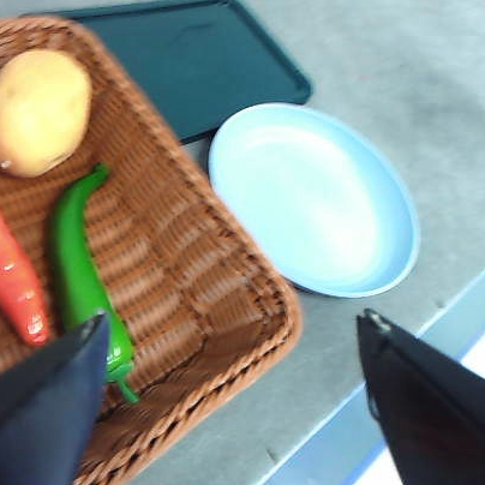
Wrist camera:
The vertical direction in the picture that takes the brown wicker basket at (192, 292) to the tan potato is up.
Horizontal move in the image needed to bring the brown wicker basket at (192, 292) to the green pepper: left.
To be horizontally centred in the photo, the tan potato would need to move right.
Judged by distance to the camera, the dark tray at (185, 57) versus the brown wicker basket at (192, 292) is farther.
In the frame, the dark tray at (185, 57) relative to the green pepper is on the right.
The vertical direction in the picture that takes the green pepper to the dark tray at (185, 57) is up.
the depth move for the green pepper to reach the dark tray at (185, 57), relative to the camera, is farther
